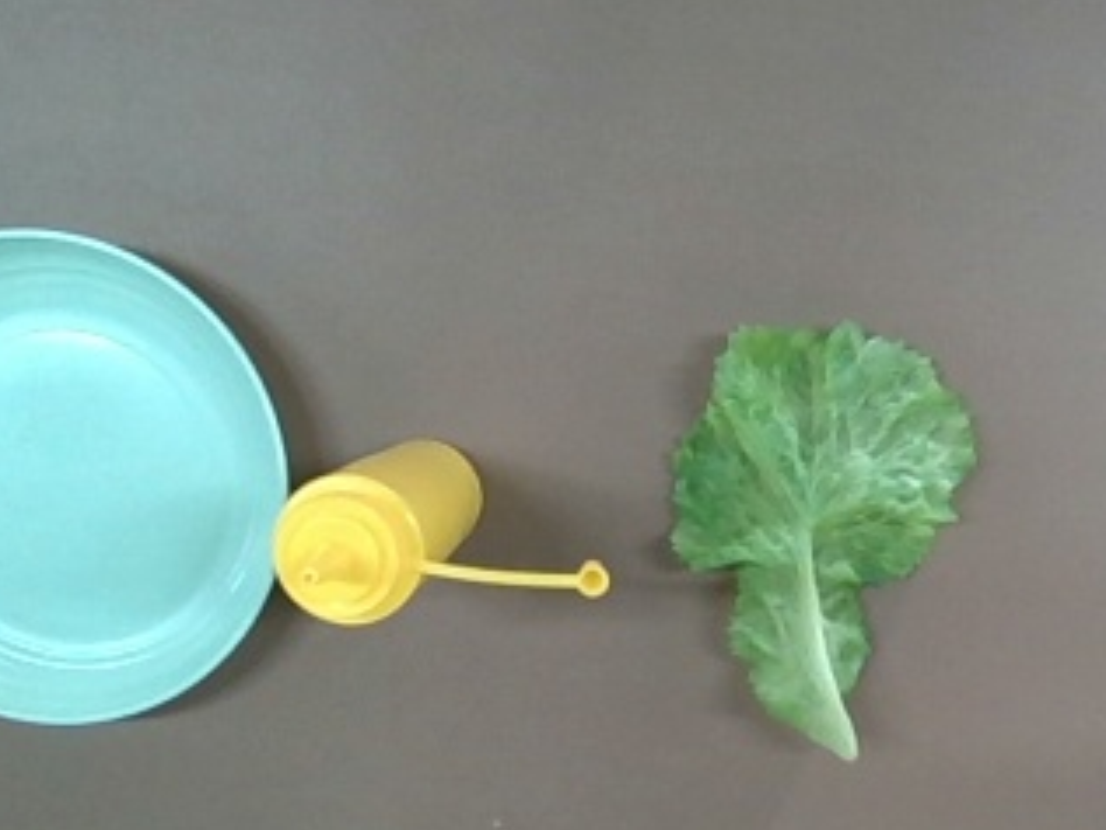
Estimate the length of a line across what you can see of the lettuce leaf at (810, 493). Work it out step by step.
Physical size ≈ 13.9 cm
Edge pixels: (742, 658), (876, 338)
Apparent size = √((876 − 742)² + (658 − 338)²) = 347 px
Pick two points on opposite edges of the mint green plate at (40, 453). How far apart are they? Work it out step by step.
Physical size ≈ 19.9 cm
Edge pixels: (0, 716), (77, 235)
Apparent size = √((77 − 0)² + (716 − 235)²) = 487 px
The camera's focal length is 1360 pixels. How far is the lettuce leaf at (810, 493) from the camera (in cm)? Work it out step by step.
Depth = focal length × physical size ÷ apparent size = 1360 × 13.9 ÷ 347 = 54.5 cm
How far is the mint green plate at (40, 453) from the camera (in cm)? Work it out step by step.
Depth = focal length × physical size ÷ apparent size = 1360 × 19.9 ÷ 487 = 55.6 cm
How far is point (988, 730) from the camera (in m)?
0.574
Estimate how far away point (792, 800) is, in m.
0.581
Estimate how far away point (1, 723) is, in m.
0.579
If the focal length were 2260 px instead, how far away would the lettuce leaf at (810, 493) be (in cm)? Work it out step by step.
Depth = focal length × physical size ÷ apparent size = 2260 × 13.9 ÷ 347 = 90.5 cm
